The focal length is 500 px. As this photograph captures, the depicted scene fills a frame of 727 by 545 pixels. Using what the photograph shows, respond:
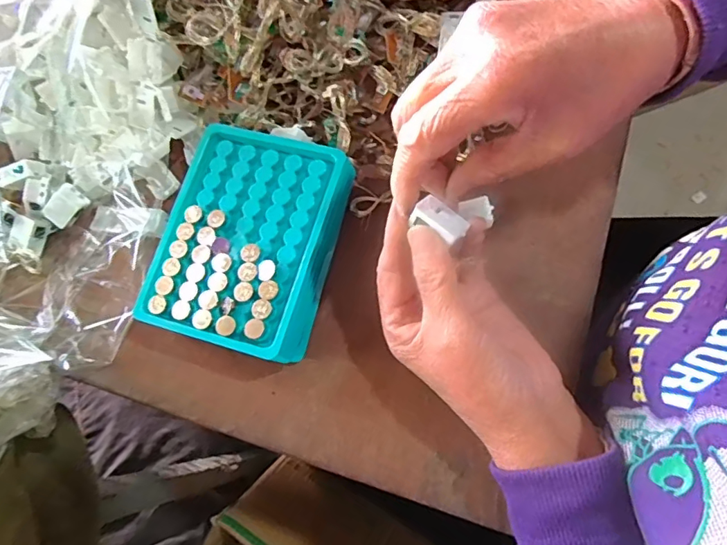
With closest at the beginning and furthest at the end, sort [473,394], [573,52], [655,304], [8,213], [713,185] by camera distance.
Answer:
1. [573,52]
2. [473,394]
3. [655,304]
4. [8,213]
5. [713,185]

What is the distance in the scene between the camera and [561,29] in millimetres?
185

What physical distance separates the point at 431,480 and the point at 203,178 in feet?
0.75

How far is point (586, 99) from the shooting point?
192 mm

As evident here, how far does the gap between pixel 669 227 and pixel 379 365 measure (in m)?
0.37

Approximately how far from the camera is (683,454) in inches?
8.26

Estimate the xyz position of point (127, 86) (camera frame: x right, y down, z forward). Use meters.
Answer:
(-0.157, -0.124, 0.334)

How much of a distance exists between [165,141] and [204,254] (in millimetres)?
91

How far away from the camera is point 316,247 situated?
29.6 centimetres

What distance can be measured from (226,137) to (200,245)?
0.07 meters

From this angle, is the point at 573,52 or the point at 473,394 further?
the point at 473,394

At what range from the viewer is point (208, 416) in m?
0.32

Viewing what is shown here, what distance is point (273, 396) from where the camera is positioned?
31.2 cm

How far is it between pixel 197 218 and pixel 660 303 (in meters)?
0.26

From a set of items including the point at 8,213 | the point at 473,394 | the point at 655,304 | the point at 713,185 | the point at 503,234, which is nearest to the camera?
the point at 473,394

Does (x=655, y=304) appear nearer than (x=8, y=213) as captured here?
Yes

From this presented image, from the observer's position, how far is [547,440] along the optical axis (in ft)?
0.79

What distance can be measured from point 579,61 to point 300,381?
0.23 m

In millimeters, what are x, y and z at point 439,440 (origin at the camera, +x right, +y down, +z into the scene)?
(44, 97, 290)

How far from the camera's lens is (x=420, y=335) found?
0.26 m

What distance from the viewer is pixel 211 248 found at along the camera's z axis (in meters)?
0.30

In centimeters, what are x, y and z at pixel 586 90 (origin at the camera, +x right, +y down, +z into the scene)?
(8.4, -6.9, 19.1)

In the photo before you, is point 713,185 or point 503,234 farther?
point 713,185
